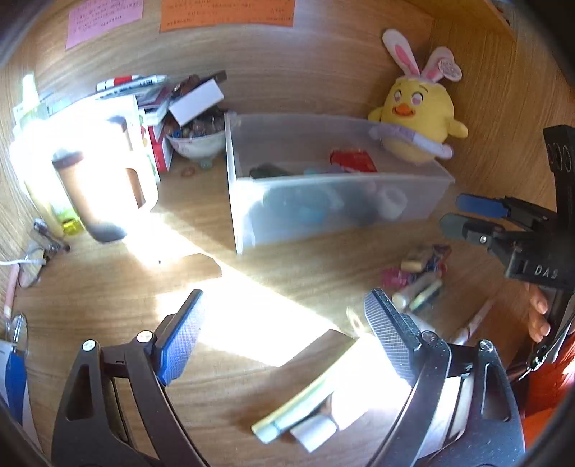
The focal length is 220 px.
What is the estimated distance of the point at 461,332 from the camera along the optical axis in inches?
5.95

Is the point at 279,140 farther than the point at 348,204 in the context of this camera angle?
Yes

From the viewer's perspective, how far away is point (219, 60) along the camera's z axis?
0.26 m

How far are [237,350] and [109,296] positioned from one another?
13.2 cm

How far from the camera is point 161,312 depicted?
15.2 cm

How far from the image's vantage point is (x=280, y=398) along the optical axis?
12.1 centimetres

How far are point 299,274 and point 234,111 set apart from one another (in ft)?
0.98

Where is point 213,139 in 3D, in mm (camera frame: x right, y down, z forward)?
(-98, -122, 260)

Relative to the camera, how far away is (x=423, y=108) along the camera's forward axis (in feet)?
0.91

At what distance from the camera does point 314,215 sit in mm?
196

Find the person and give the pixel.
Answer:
[539,313]

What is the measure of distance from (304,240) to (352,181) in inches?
3.05

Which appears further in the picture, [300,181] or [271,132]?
[271,132]

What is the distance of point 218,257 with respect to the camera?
19.6 cm

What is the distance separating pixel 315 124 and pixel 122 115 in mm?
247

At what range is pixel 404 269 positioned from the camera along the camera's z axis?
193mm

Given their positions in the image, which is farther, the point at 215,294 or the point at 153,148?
the point at 153,148

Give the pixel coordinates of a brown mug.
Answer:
(97,194)

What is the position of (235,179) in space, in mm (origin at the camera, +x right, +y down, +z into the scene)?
(-37, -37, 148)
